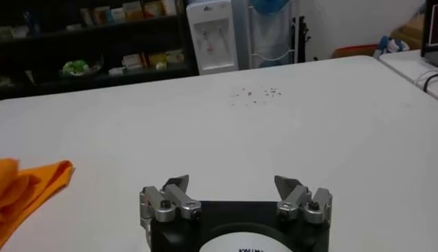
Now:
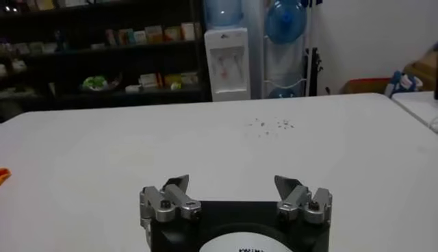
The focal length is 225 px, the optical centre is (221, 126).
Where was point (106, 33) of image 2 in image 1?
[81, 13]
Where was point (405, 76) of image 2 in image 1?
[392, 41]
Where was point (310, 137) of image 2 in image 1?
[299, 103]
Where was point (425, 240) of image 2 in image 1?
[410, 190]
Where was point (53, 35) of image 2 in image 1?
[22, 17]
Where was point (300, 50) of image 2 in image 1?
[287, 19]
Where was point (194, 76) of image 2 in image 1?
[179, 54]
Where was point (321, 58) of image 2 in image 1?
[308, 27]
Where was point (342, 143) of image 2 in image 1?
[331, 106]
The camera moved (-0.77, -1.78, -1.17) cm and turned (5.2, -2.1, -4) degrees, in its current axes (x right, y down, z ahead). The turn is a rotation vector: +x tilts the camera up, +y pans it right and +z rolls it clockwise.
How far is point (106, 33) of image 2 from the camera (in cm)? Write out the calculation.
Match in image 1: (81, 13)
Lens distortion: small
Without the rotation = (81, 13) rotated by (-5.2, 2.1, 4) degrees = (105, 31)
Shift in y = 31 - 33 = -2 px, too small to triangulate
Estimated depth: about 192.4 cm
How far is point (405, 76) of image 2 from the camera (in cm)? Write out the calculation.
Match in image 1: (392, 41)
Lens distortion: small
Without the rotation = (392, 41) rotated by (-5.2, 2.1, 4) degrees = (405, 74)
Shift in y = 74 - 76 = -2 px, too small to triangulate
Estimated depth: about 160.6 cm
